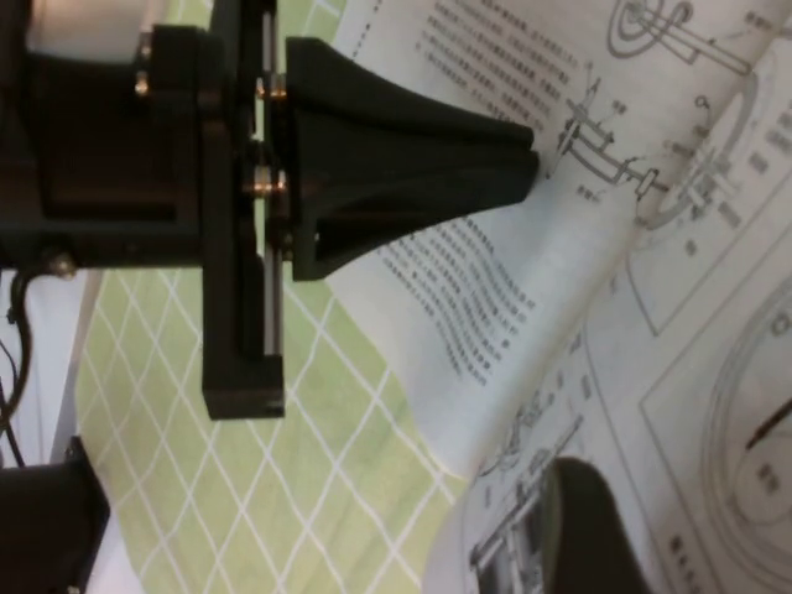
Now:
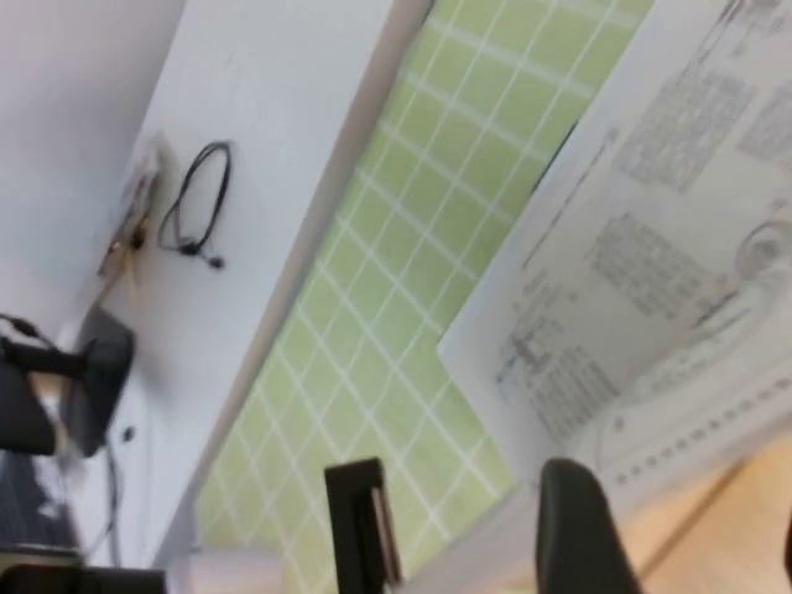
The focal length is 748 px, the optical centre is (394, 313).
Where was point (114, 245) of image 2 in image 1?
out of view
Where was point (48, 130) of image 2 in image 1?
out of view
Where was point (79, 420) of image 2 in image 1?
out of view
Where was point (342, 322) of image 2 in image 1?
hidden
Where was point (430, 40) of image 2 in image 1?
out of view
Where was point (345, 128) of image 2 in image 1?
out of view
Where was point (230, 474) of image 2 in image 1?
[101, 355]
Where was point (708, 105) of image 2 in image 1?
out of view
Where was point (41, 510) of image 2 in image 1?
out of view
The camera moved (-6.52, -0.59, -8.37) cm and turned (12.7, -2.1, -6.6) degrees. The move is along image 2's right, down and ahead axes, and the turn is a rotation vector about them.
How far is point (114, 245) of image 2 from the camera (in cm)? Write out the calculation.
Match in image 1: out of view, so can't triangulate
Depth by eye ≈ 95.0 cm
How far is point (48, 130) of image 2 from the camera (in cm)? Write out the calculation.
Match in image 1: out of view, so can't triangulate
Depth by eye ≈ 116.0 cm
